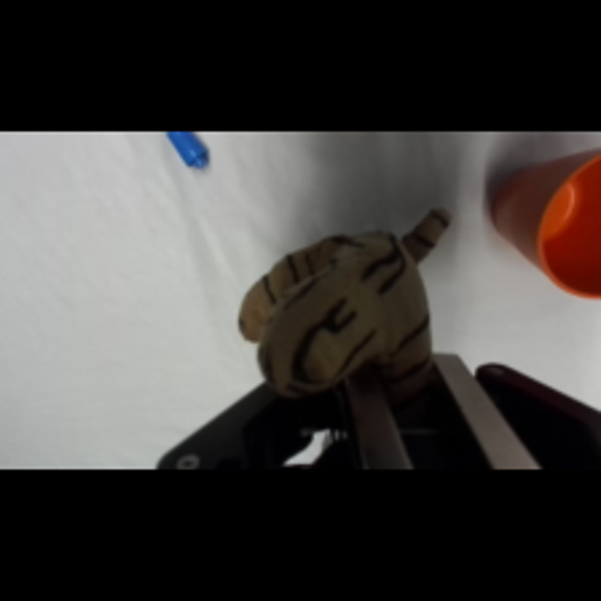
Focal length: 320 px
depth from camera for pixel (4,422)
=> 36.9 centimetres
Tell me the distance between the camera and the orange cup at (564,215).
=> 23.4 centimetres
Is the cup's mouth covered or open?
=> The cup's mouth is open, with no lid on it.
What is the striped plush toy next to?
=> The striped plush toy is next to the gripper's jaws, above a white cloth.
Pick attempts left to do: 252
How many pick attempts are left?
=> 252 pick attempts
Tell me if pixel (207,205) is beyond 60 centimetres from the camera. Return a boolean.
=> False
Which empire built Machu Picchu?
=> The Inca Empire built Machu Picchu.
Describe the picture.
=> A gripper is at a tan plush toy with dark stripes over a white cloth, with an orange cup and a blue object near the edges.
